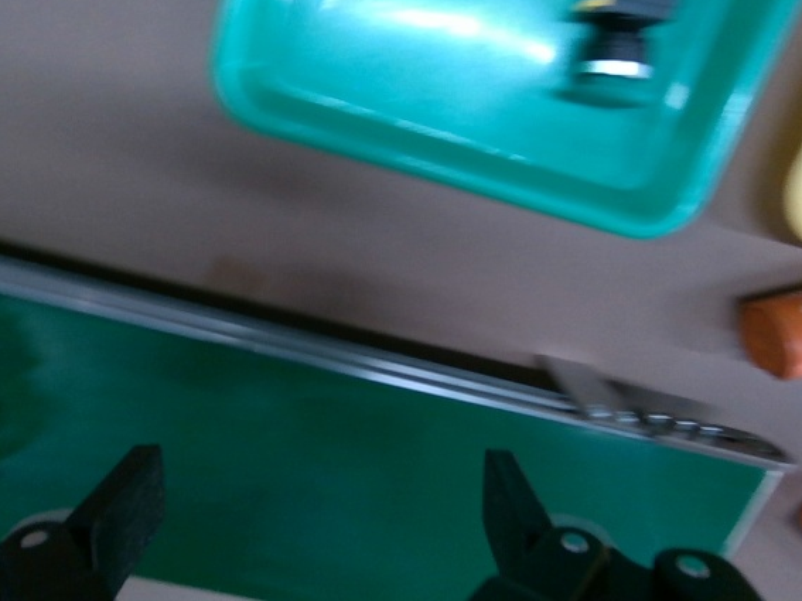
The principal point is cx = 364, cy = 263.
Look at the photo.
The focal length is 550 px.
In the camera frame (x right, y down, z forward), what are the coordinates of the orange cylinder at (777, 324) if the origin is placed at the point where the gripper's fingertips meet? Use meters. (0.236, -0.027, 0.132)
